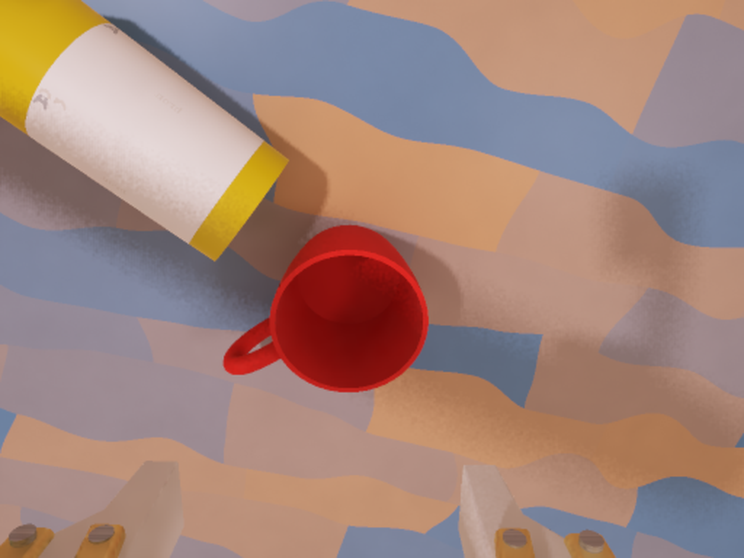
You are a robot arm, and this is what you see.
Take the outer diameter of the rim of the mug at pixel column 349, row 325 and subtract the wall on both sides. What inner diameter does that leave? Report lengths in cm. 7.3
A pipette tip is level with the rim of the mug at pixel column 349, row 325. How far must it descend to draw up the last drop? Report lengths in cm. 6.2
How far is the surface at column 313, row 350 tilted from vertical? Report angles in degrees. 5
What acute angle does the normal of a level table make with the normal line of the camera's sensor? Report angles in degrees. 22
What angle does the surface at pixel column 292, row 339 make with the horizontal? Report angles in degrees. 86
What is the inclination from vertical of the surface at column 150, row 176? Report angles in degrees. 81
